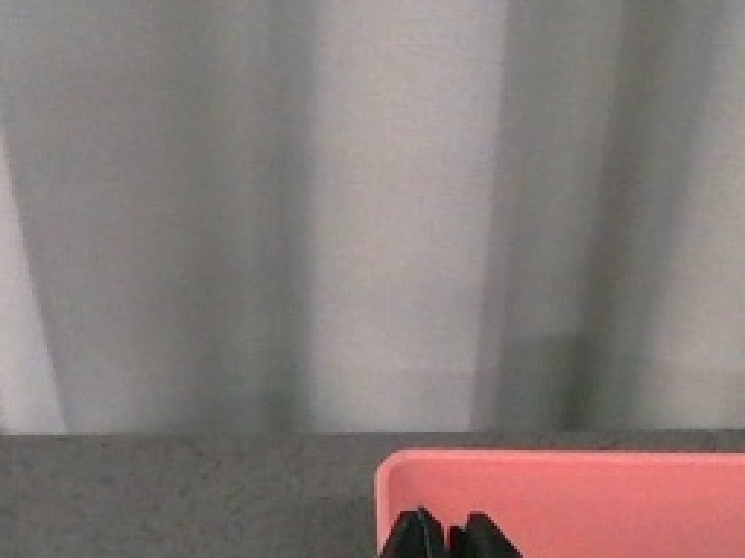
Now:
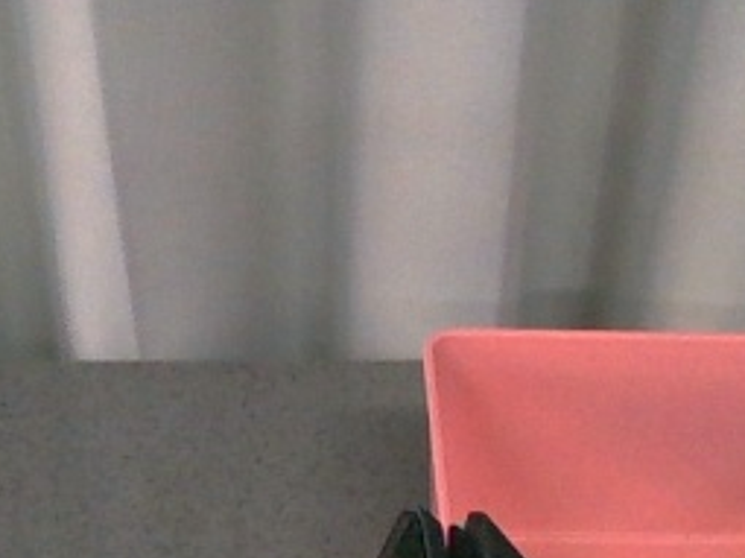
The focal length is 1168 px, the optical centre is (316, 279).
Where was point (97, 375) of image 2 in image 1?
[18, 454]
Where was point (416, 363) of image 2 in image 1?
[381, 435]
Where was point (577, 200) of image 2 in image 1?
[564, 253]
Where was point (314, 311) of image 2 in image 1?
[265, 373]
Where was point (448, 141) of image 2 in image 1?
[415, 193]
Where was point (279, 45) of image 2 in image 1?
[216, 83]
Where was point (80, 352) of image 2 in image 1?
out of view
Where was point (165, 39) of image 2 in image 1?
[79, 80]
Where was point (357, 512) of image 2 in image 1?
out of view
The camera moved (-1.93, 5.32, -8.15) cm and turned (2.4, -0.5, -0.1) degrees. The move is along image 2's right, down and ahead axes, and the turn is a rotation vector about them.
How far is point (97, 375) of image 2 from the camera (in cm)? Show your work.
Same point in image 1: (18, 454)
Lens distortion: small
With the camera's turn undone = (18, 454) rotated by (-2.4, 0.5, 0.1) degrees = (26, 503)
Disparity in y = 503 - 375 = 128 px
Pixels from centre = 503 - 279 = 224 px
Depth = (focal length × move down - pixels from centre × move ahead) / disparity = (1168 × 5.32 - 224 × (-8.15)) / 128 = (6213.76 - (-1825.6)) / 128 = 8039.36 / 128 = 62.8 cm
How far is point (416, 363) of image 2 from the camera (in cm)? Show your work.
Same point in image 1: (381, 435)
Lens distortion: small
With the camera's turn undone = (381, 435) rotated by (-2.4, 0.5, 0.1) degrees = (391, 485)
Disparity in y = 485 - 363 = 122 px
Pixels from centre = 485 - 279 = 206 px
Depth = (focal length × move down - pixels from centre × move ahead) / disparity = (1168 × 5.32 - 206 × (-8.15)) / 122 = (6213.76 - (-1678.9)) / 122 = 7892.66 / 122 = 64.7 cm
